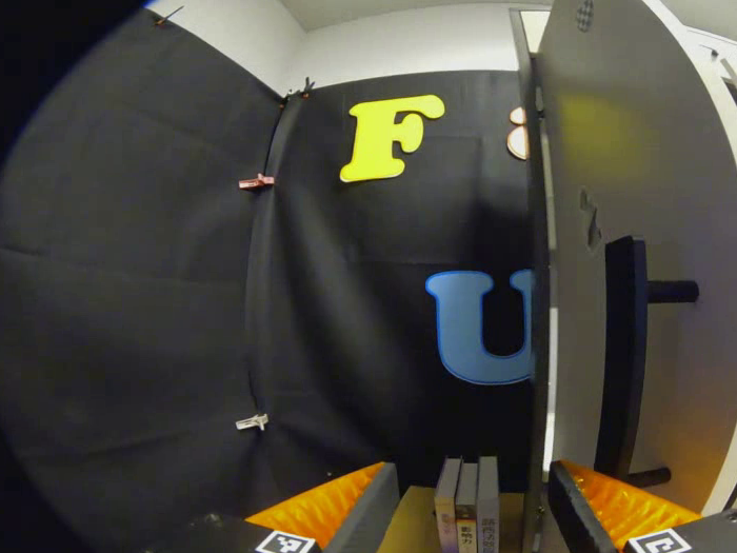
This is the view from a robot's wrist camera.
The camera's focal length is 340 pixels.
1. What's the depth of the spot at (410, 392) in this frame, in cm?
It's roughly 81.3 centimeters from the lens.
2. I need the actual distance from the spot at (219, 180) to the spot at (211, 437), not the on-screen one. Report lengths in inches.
Close to 27.6 inches.
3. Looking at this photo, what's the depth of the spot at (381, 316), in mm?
The depth is 850 millimeters.
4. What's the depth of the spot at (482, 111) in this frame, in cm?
The spot at (482, 111) sits about 84.1 centimeters away.
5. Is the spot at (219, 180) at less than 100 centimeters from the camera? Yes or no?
Yes.
